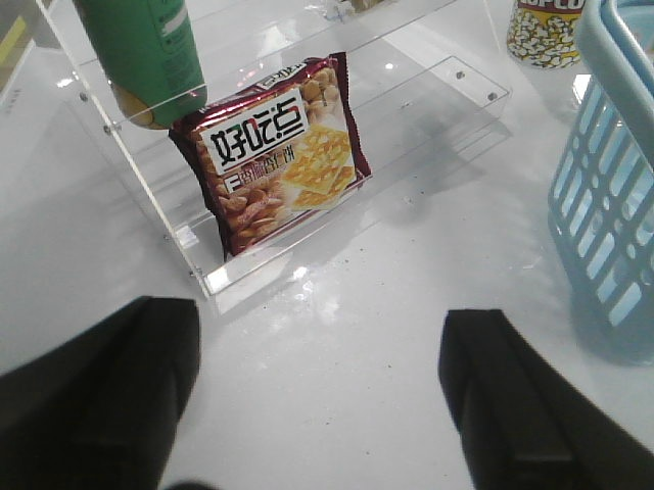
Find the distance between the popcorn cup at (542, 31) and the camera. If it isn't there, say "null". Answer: 53.4 cm
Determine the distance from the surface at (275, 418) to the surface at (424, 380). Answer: 10.8 cm
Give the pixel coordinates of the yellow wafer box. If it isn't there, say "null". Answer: null
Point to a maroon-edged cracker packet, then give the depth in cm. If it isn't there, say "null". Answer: (281, 153), 37.6 cm
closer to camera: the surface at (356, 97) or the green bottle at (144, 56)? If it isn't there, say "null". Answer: the green bottle at (144, 56)
